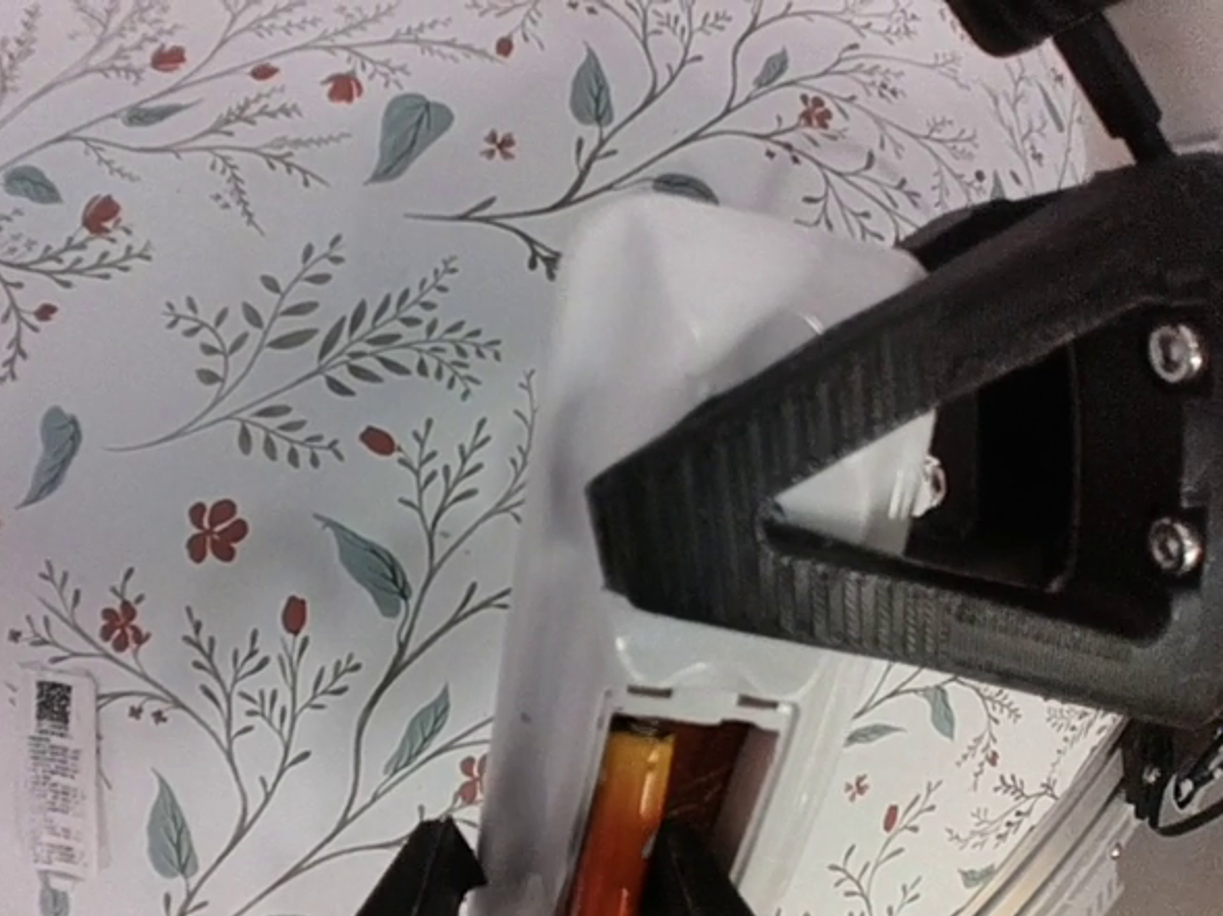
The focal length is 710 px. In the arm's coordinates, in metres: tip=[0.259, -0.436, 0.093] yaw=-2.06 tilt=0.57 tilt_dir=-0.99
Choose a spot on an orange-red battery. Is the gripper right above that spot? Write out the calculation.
Orange-red battery: pixel (621, 852)
Spot straight below the gripper: (554, 855)
Offset right in the image: about 0.005 m
Offset up in the image: about 0.005 m
Image right, in the arm's axes = (cos(yaw), sin(yaw)) = (cos(-2.06), sin(-2.06)) = (-0.470, -0.883)
Image up, in the arm's axes = (-sin(yaw), cos(yaw)) = (0.883, -0.470)
Move = offset right * image right + offset up * image up = 0.005 * (-0.470, -0.883) + 0.005 * (0.883, -0.470) = (0.002, -0.007) m
Target = tip + move = (0.259, -0.436) + (0.002, -0.007) = (0.261, -0.443) m
Distance to move = sqrt(0.002^2 + (-0.007)^2) = 0.007 m
Lined up (within 0.02 m)? 0.007 < 0.02, so yes
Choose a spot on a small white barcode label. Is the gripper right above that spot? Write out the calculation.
Small white barcode label: pixel (57, 765)
Spot straight below the gripper: (554, 855)
Offset right in the image: about -0.110 m
Offset up in the image: about -0.018 m (measured in the arm's xy plane; from this camera angle, the point appears above the landing spot)
Image right, in the arm's axes = (cos(yaw), sin(yaw)) = (cos(-2.06), sin(-2.06)) = (-0.470, -0.883)
Image up, in the arm's axes = (-sin(yaw), cos(yaw)) = (0.883, -0.470)
Move = offset right * image right + offset up * image up = -0.110 * (-0.470, -0.883) + (-0.018) * (0.883, -0.470) = (0.036, 0.106) m
Target = tip + move = (0.259, -0.436) + (0.036, 0.106) = (0.295, -0.330) m
Distance to move = sqrt(0.036^2 + 0.106^2) = 0.112 m
Lined up (within 0.02 m)? 0.112 >= 0.02, so no
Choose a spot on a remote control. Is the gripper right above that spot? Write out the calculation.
Remote control: pixel (725, 312)
Spot straight below the gripper: (554, 855)
Offset right in the image: about 0.009 m
Offset up in the image: about 0.070 m
Image right, in the arm's axes = (cos(yaw), sin(yaw)) = (cos(-2.06), sin(-2.06)) = (-0.470, -0.883)
Image up, in the arm's axes = (-sin(yaw), cos(yaw)) = (0.883, -0.470)
Move = offset right * image right + offset up * image up = 0.009 * (-0.470, -0.883) + 0.070 * (0.883, -0.470) = (0.058, -0.041) m
Target = tip + move = (0.259, -0.436) + (0.058, -0.041) = (0.317, -0.477) m
Distance to move = sqrt(0.058^2 + (-0.041)^2) = 0.071 m
Lined up (within 0.02 m)? 0.071 >= 0.02, so no
